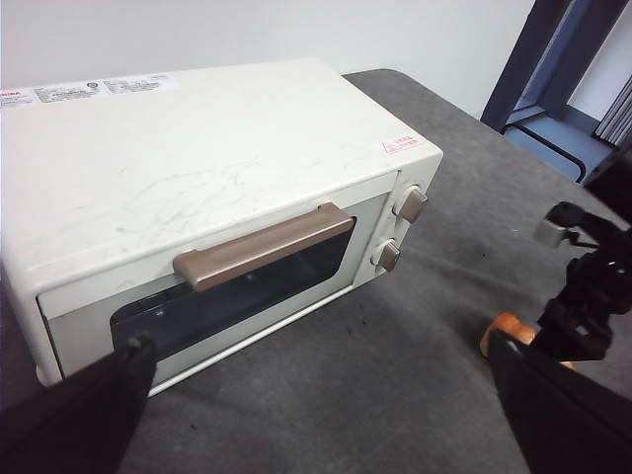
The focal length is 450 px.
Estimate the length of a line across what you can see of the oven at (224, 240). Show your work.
Actual size ≈ 27.8 cm
Edges: (207, 70), (236, 350)
Size in the image = √((236 − 207)² + (350 − 70)²) = 281 px
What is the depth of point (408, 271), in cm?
60.8
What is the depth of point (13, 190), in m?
0.278
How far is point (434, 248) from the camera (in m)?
0.657
